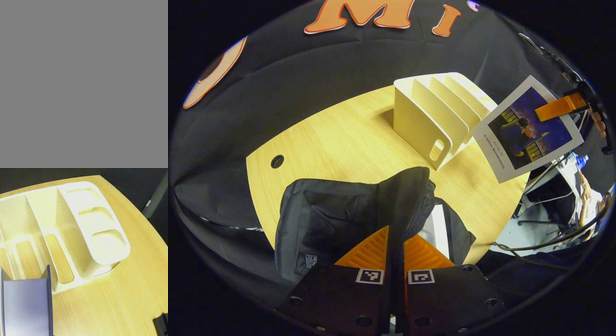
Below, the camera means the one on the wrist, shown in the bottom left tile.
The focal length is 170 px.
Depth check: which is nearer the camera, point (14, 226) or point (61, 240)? point (14, 226)
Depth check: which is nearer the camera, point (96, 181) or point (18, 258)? point (18, 258)
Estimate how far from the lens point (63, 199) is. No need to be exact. about 14 inches
